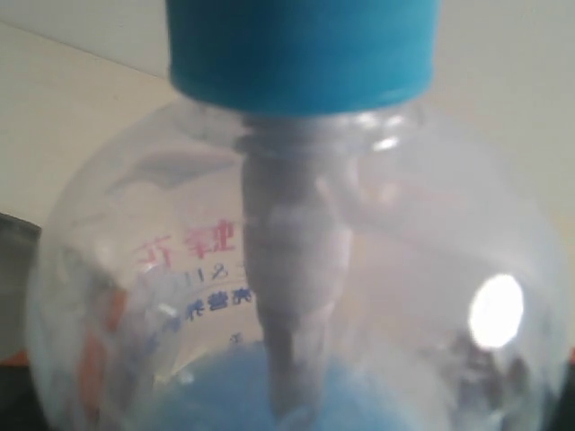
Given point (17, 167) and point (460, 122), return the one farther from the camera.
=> point (460, 122)
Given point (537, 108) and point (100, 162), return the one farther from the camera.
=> point (537, 108)
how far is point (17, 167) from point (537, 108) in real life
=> approximately 0.480 metres
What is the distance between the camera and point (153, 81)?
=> approximately 0.487 metres
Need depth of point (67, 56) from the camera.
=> approximately 0.474 metres
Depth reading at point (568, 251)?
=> approximately 0.453 metres
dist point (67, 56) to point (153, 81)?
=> approximately 0.090 metres
